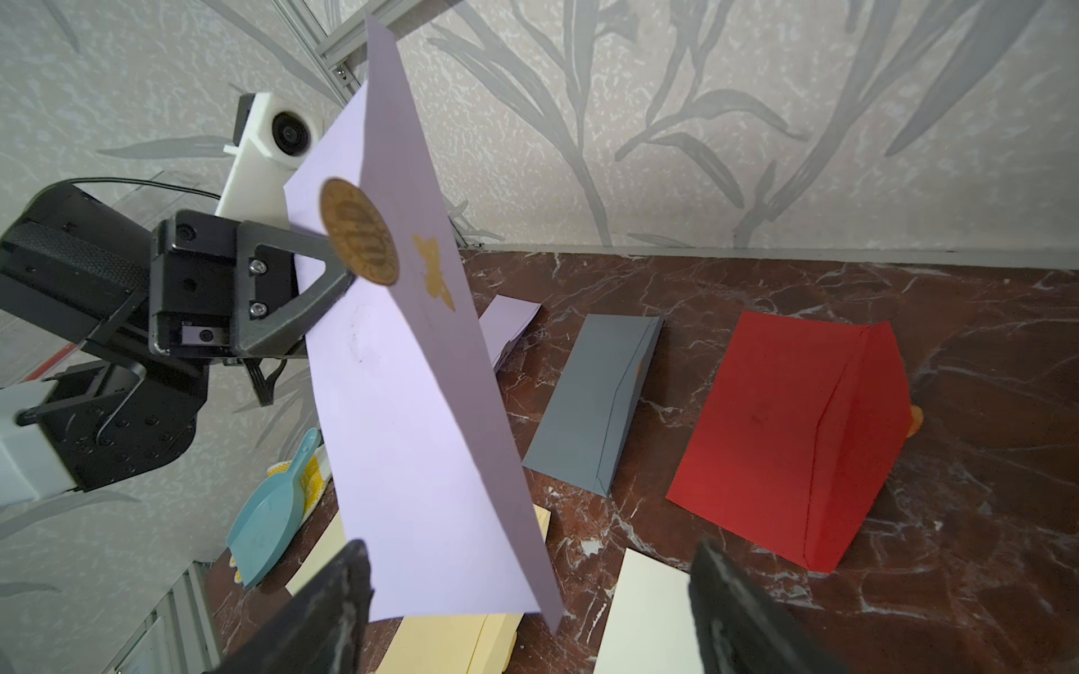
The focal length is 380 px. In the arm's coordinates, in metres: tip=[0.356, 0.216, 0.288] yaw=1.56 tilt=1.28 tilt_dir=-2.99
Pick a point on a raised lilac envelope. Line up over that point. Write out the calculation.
Raised lilac envelope: pixel (409, 409)
Spot straight below the gripper: below the picture
Gap right in the picture ≈ -0.051 m
Gap up in the picture ≈ 0.054 m
Picture right, in the arm's axes = (cos(yaw), sin(yaw)) = (cos(1.56), sin(1.56)) = (0.011, 1.000)
Picture up, in the arm's axes = (-sin(yaw), cos(yaw)) = (-1.000, 0.011)
Move = gap right × picture right + gap up × picture up = -0.051 × (0.011, 1.000) + 0.054 × (-1.000, 0.011) = (-0.055, -0.050) m
Goal = tip + move = (0.356, 0.216) + (-0.055, -0.050) = (0.301, 0.166) m
Distance to move = √((-0.055)² + (-0.050)²) = 0.074 m
Lined up before the move (within 0.02 m)? 0.074 ≥ 0.02, so no
